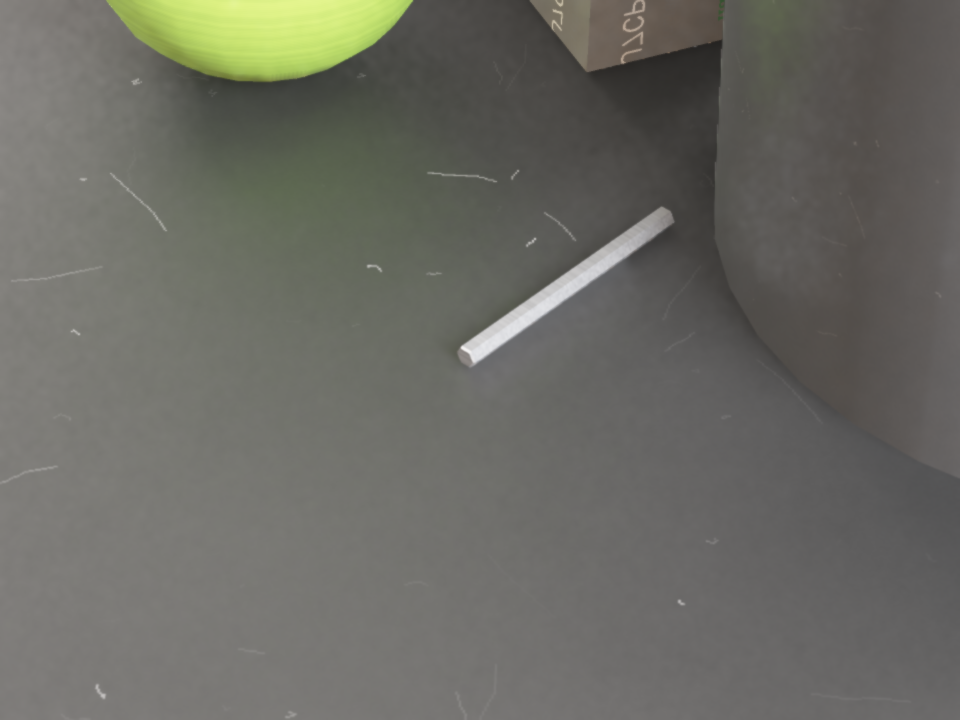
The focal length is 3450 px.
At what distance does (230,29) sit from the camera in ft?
2.513

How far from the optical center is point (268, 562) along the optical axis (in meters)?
0.681

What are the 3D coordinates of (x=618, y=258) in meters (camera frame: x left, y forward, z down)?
(-0.030, 0.753, -0.022)

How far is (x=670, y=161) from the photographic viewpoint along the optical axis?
30.91 inches

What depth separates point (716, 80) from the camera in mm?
810

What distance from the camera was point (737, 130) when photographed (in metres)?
0.725

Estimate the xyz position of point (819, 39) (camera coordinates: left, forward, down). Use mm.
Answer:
(-66, 673, -62)

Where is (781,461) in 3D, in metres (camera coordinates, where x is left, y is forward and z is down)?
(-0.062, 0.708, 0.021)

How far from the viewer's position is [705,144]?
2.593ft

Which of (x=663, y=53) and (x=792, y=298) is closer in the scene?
(x=792, y=298)

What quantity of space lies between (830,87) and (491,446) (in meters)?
0.103

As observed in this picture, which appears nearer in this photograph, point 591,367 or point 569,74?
point 591,367

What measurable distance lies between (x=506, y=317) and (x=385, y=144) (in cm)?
7.2

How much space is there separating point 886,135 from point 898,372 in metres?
0.056

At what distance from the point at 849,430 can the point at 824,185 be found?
0.184 ft

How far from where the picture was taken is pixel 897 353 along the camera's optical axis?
0.697 metres

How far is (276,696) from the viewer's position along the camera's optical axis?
25.71 inches

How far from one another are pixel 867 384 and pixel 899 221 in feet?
0.147

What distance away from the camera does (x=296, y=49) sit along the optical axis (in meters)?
0.773

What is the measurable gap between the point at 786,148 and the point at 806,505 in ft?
0.237
